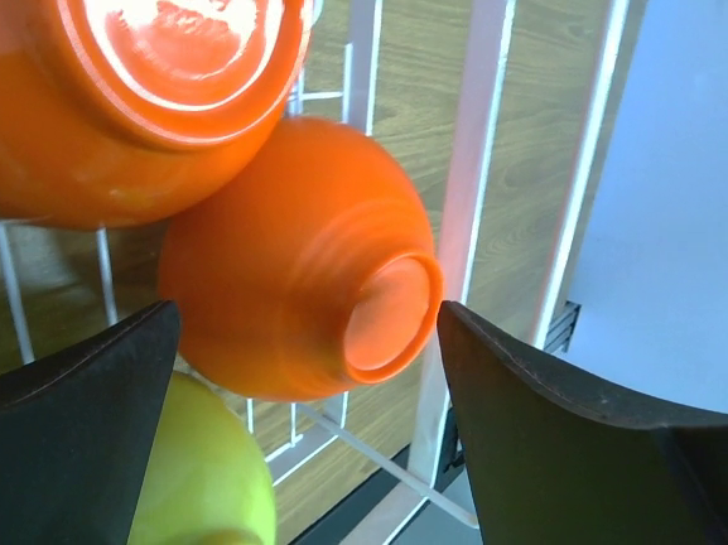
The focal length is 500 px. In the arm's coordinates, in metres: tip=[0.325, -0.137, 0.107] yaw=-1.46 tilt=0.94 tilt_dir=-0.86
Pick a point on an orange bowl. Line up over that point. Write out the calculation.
Orange bowl: at (300, 274)
Spot straight below the gripper: (306, 310)
Offset right in the image ≈ -0.003 m
Offset up in the image ≈ 0.013 m
Image right, in the arm's axes = (cos(yaw), sin(yaw)) = (cos(-1.46), sin(-1.46)) = (0.111, -0.994)
Image up, in the arm's axes = (-sin(yaw), cos(yaw)) = (0.994, 0.111)
Move = offset right * image right + offset up * image up = -0.003 * (0.111, -0.994) + 0.013 * (0.994, 0.111) = (0.013, 0.004) m
Target = tip + move = (0.325, -0.137) + (0.013, 0.004) = (0.338, -0.133) m
Distance to move = sqrt(0.013^2 + 0.004^2) = 0.014 m
Lined up before the move (within 0.02 m)? 0.014 < 0.02, so yes
